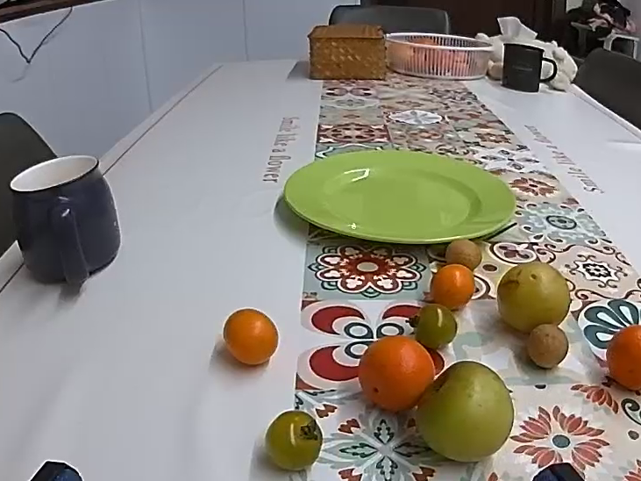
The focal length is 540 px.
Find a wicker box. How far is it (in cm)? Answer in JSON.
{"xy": [339, 52], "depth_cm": 100.3}
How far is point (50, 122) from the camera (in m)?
1.319
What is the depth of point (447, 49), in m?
1.001
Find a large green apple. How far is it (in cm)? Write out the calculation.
Pixel: (466, 408)
Opposite edges: (432, 448), (501, 379)
Apparent size = sqrt((501 - 432)^2 + (448 - 379)^2) = 98 px
Actual size: about 4.7 cm
Distance = focal length * actual size / apparent size = 540 * 4.7 / 98 = 25.9 cm
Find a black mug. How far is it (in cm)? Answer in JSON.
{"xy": [61, 202], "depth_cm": 37.7}
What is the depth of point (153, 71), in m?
2.011
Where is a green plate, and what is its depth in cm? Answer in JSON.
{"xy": [368, 194], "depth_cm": 52.6}
